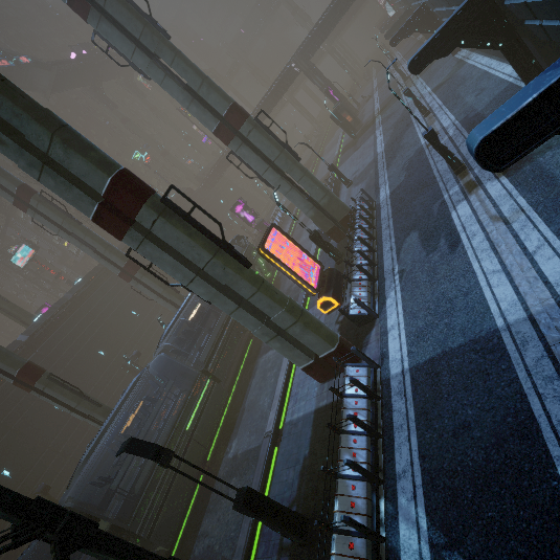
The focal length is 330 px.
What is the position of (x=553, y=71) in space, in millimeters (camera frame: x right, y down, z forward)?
(4010, -3061, 4750)

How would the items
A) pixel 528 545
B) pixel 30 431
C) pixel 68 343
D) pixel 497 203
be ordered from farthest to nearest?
pixel 68 343 > pixel 30 431 > pixel 497 203 > pixel 528 545

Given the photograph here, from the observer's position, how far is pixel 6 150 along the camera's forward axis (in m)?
9.81

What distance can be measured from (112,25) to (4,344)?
8801 cm

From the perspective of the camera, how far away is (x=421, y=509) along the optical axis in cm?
755

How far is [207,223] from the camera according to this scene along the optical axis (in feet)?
186

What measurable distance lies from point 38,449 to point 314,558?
28.9 m

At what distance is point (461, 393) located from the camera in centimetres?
847

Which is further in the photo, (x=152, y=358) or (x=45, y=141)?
(x=152, y=358)

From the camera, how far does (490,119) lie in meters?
5.36

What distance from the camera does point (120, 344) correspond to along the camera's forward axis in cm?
3677

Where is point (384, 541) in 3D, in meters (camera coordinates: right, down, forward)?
(2.37, 5.90, 7.71)

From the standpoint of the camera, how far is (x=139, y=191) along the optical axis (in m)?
9.83

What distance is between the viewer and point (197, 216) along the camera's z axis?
55.6 meters

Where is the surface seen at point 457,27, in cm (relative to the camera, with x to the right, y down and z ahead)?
(736, -1044, 1340)

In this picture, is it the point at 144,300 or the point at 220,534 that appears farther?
the point at 144,300

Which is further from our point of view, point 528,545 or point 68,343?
point 68,343

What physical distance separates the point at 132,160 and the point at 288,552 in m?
76.4

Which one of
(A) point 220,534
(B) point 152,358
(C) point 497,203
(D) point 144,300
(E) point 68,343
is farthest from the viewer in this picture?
(D) point 144,300

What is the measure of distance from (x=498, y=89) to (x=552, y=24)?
813cm

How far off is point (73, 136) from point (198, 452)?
1593 centimetres

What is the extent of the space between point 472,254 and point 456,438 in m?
6.11

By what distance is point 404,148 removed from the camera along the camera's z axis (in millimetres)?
23299
